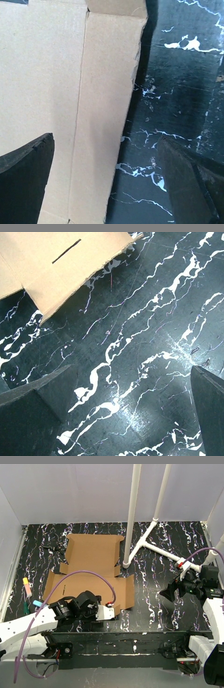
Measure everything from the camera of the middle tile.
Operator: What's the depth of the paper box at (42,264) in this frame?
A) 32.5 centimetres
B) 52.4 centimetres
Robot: A
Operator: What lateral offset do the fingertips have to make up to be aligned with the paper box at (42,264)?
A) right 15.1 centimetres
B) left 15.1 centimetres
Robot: B
